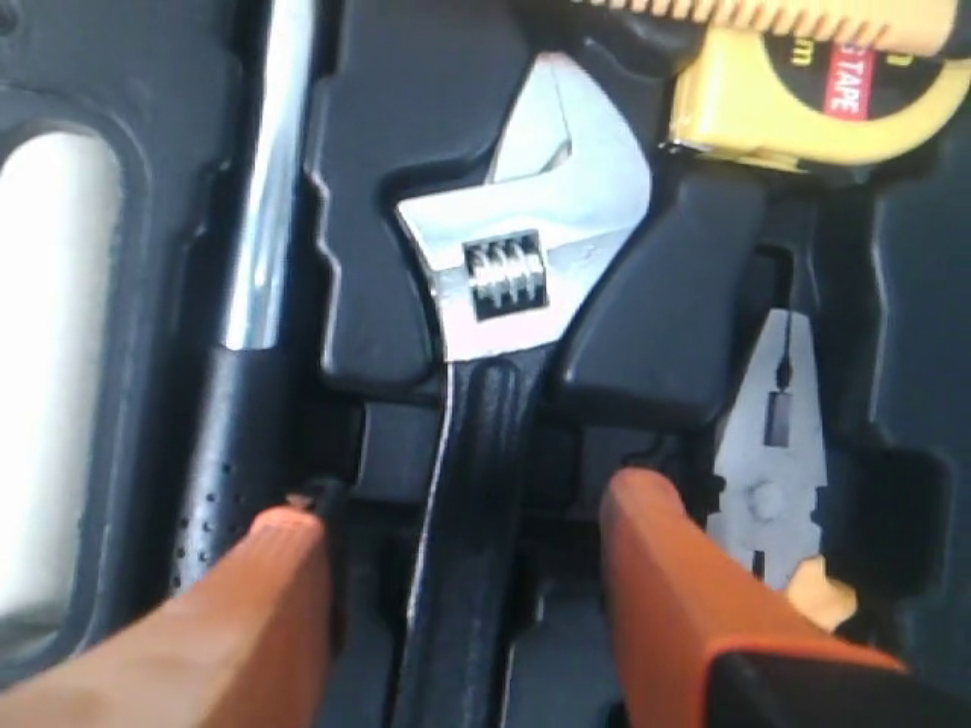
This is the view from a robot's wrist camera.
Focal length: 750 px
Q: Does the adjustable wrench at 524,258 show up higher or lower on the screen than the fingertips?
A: higher
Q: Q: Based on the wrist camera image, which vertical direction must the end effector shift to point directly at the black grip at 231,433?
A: up
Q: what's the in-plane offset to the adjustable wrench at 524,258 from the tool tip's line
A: 7 millimeters to the right, then 42 millimeters up
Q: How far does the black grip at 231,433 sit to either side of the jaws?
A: 37 millimeters to the left
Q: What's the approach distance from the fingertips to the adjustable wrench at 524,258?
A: approx. 11 millimeters
